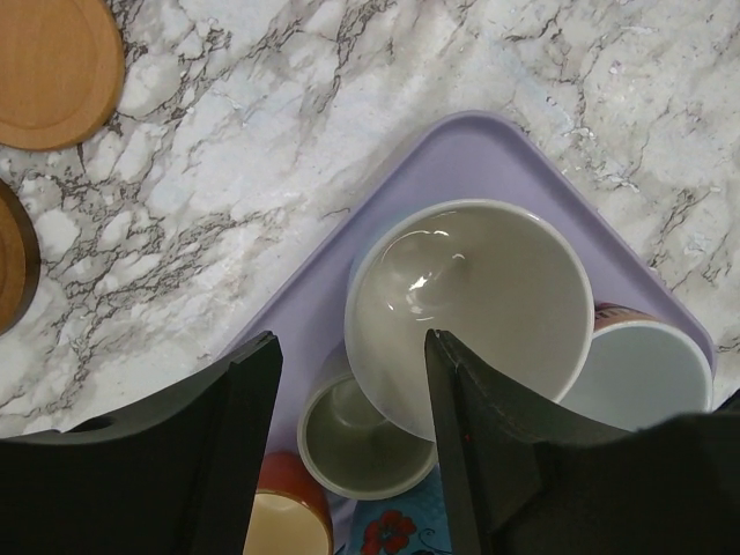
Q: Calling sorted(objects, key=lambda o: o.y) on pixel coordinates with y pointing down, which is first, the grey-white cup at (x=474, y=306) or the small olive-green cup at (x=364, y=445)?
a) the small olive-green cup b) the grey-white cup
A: b
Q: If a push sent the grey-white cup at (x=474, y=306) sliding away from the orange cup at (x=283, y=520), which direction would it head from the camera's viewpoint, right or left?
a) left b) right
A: b
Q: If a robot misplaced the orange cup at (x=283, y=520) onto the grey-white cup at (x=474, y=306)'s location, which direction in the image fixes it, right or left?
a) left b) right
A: a
